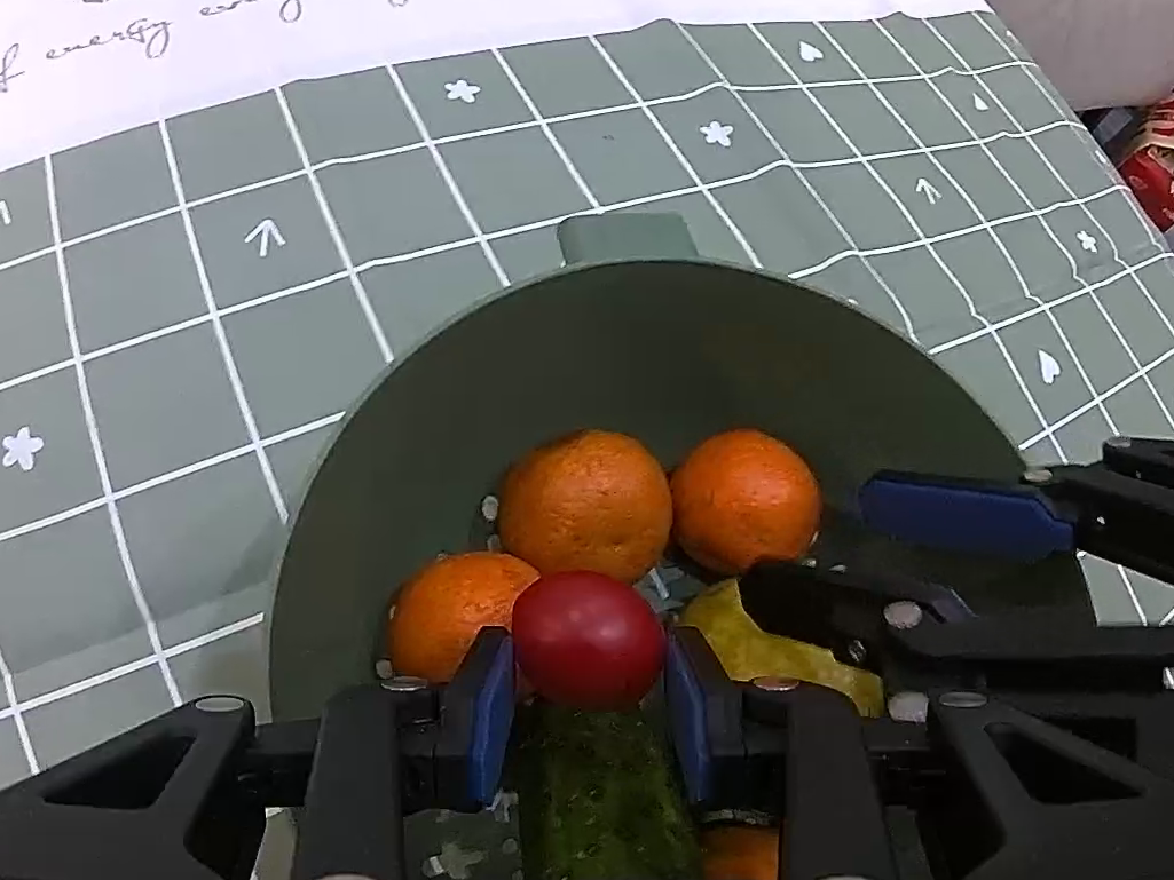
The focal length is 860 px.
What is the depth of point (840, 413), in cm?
23.2
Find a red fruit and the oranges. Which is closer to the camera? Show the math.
Red fruit: at (588, 639), depth: about 14.8 cm
Oranges: at (585, 504), depth: about 21.4 cm
Depths: 14.8 < 21.4
Closer to the camera: red fruit
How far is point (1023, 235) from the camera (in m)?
0.378
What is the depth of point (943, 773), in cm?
8.8
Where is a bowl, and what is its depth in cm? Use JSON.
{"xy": [368, 484], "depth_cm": 17.6}
